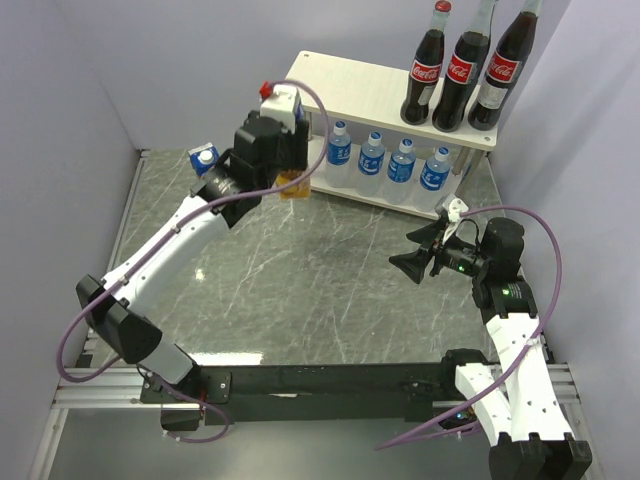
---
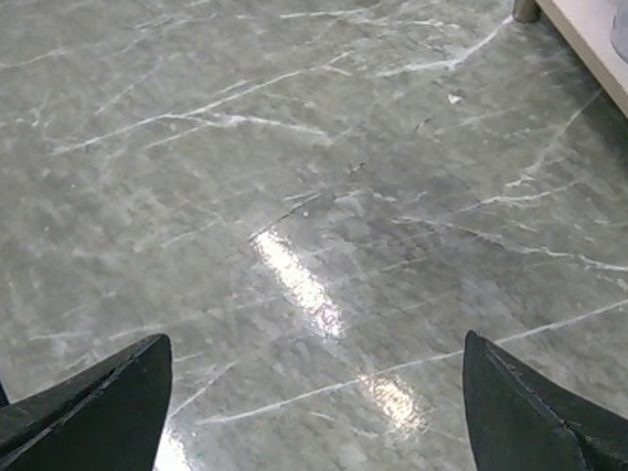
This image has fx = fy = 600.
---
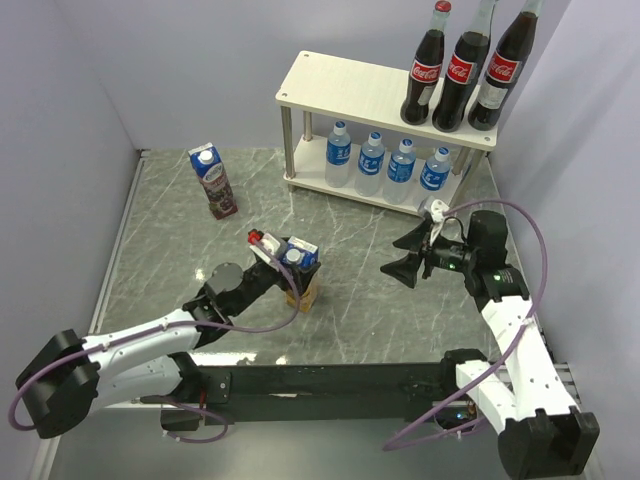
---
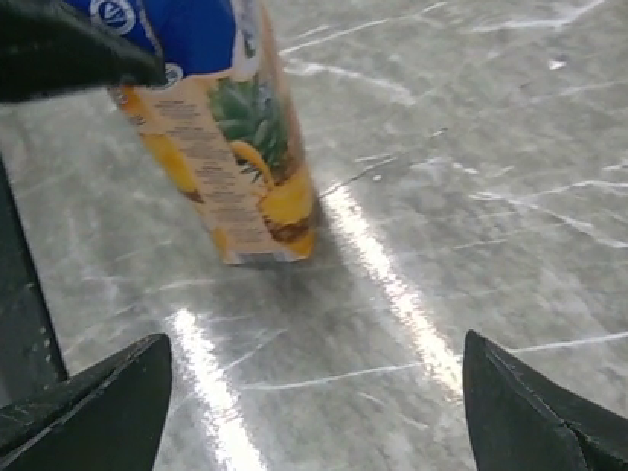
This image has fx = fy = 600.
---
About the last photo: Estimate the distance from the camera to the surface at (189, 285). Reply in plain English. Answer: The camera sees the surface at (189, 285) at a depth of 42.4 centimeters.
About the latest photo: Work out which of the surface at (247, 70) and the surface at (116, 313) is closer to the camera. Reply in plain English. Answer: In the depth comparison of the surface at (247, 70) and the surface at (116, 313), the closer one is the surface at (247, 70).
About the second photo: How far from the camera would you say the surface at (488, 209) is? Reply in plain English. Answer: In camera coordinates, the surface at (488, 209) has a depth of 44.1 centimeters.
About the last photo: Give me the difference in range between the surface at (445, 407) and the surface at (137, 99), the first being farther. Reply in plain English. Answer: From the viewpoint, the surface at (445, 407) is farther than the surface at (137, 99) by approximately 7.7 centimeters.
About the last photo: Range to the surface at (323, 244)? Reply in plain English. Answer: The z-distance from the camera to the surface at (323, 244) is 41.6 centimeters.
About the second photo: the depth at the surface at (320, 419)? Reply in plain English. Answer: Relative to the camera, the surface at (320, 419) sits at a depth of 38.2 centimeters.
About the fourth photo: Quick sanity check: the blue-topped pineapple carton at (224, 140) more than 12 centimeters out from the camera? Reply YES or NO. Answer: YES.
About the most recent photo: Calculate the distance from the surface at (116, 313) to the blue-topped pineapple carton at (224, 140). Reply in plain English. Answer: The segment joining the surface at (116, 313) and the blue-topped pineapple carton at (224, 140) has a length of 19.2 centimeters.
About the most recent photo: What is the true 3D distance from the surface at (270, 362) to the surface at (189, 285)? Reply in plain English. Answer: The estimated distance from the surface at (189, 285) to the surface at (270, 362) is 8.5 centimeters.
